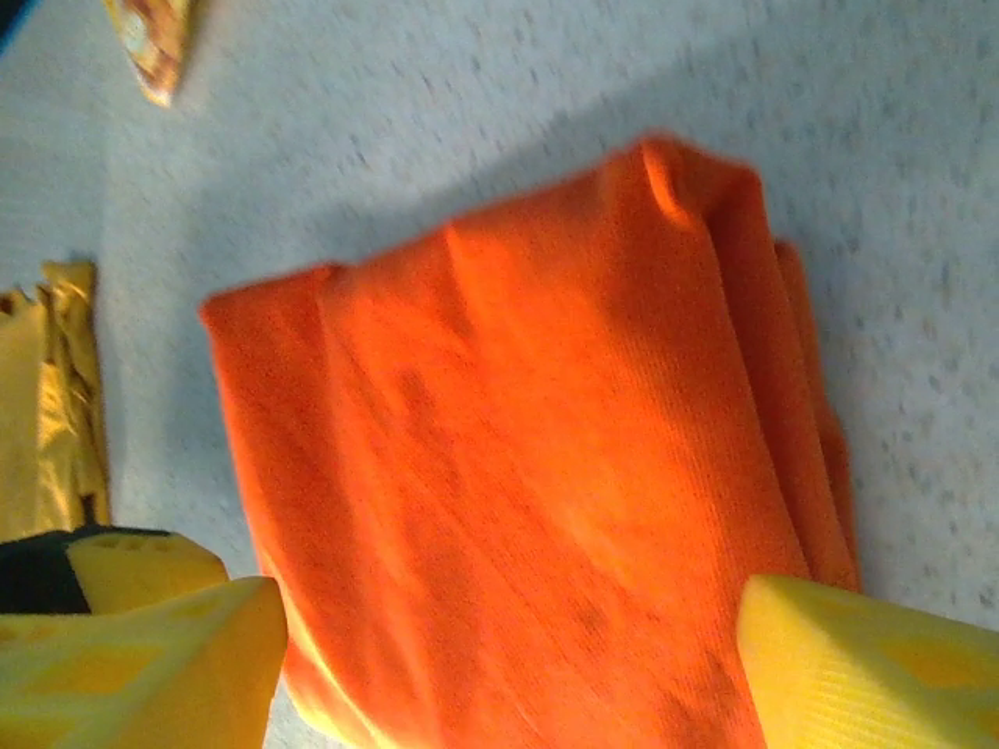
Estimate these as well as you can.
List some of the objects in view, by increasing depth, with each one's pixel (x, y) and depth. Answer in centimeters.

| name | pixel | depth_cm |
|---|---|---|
| orange folded cloth | [515, 473] | 16.3 |
| gold foil packet | [153, 33] | 34.3 |
| gold foil packet | [53, 459] | 47.1 |

